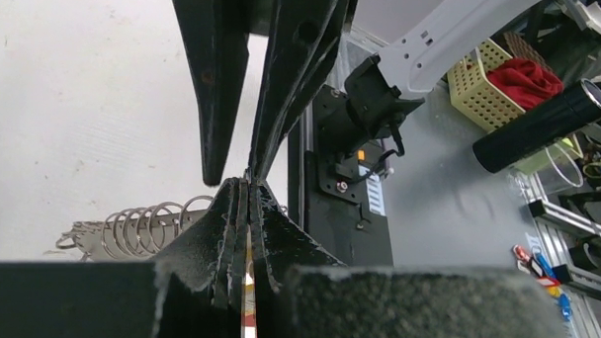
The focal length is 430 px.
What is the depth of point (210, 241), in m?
0.09
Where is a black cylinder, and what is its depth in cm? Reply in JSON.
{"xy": [578, 107], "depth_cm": 68.3}
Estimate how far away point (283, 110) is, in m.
0.17
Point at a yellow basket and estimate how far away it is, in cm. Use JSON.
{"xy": [482, 102], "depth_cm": 83.3}
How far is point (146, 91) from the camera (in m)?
0.50
